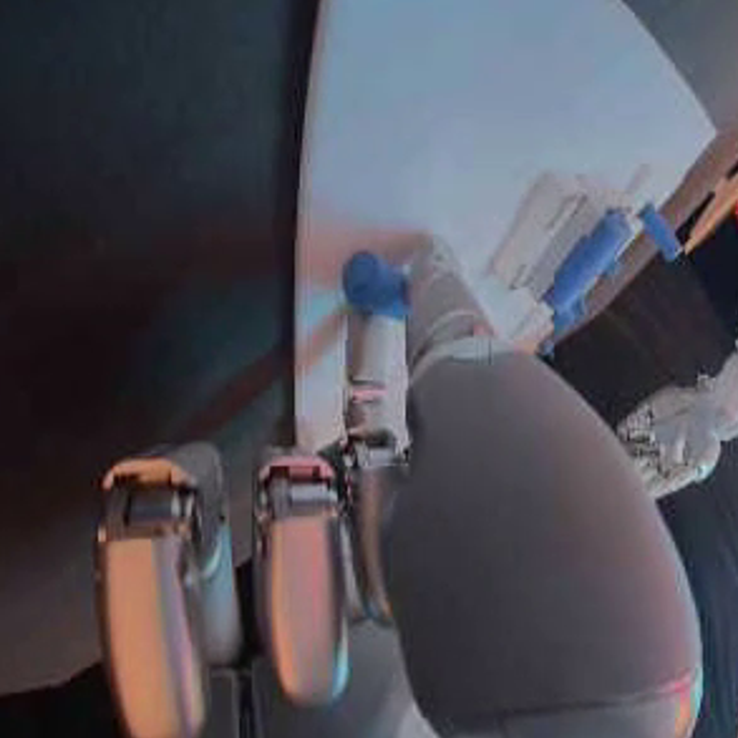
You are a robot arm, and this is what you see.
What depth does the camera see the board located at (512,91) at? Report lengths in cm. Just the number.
8.6
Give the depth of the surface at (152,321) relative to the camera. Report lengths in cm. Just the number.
8.3
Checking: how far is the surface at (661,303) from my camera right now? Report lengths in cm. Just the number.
126.8
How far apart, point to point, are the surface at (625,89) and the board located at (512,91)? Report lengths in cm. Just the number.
7.7
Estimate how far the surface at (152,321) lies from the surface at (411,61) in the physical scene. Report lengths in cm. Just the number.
8.2
